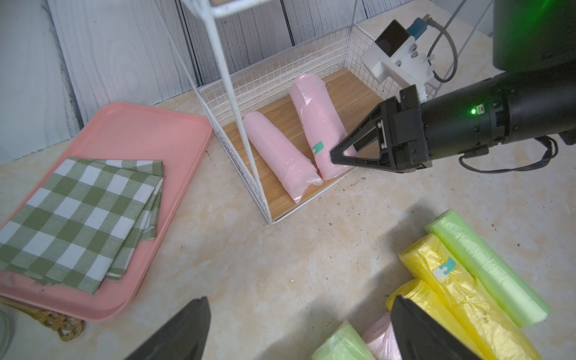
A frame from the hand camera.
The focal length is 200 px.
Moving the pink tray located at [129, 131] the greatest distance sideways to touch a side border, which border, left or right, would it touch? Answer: Right.
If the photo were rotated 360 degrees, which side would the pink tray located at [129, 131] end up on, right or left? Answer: Left.
